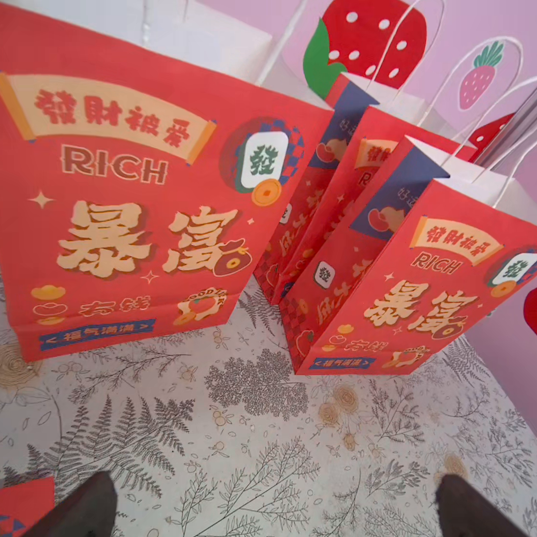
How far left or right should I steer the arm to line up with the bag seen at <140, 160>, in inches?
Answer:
My estimate is 3 inches left.
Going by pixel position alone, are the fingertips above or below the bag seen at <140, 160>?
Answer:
The fingertips appear below the bag seen at <140, 160> in the image.
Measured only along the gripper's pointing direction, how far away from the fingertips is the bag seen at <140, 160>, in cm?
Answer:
15 centimetres ahead.
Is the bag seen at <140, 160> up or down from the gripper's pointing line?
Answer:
The gripper should go up.
